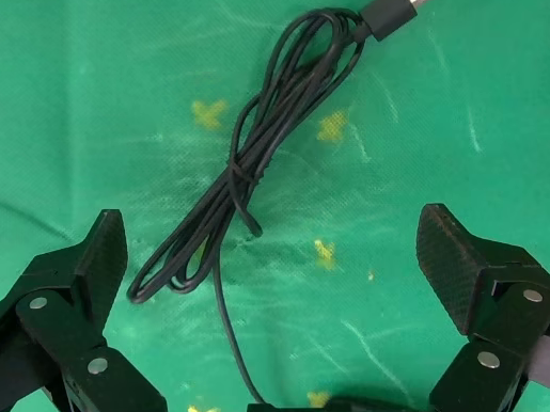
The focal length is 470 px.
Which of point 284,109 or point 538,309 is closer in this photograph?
point 538,309

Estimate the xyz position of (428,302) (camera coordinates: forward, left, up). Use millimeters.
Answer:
(250, -79, -50)

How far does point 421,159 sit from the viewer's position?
0.23 metres

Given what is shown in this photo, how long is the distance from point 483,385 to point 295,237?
151 mm

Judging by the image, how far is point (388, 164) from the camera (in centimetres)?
22.9

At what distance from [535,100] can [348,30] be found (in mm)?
105

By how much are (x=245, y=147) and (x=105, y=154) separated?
0.203ft

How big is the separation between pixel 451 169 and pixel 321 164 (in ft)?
0.22

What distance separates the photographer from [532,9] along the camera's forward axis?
0.744 ft

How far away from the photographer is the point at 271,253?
0.23m

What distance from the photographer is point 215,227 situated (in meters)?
0.20

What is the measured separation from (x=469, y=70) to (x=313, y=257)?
0.12m

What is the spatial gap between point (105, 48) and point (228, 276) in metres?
0.12

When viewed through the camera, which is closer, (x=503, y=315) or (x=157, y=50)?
(x=503, y=315)

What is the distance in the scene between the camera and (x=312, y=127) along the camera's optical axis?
0.22m

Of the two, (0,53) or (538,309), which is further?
(0,53)

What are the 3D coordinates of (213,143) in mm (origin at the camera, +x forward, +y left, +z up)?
(210, 28, 28)

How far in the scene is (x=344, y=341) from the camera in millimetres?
244

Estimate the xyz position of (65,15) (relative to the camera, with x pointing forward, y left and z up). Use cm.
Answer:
(18.4, 8.7, 7.9)

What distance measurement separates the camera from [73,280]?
10.5 cm

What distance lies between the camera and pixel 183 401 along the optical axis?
234mm
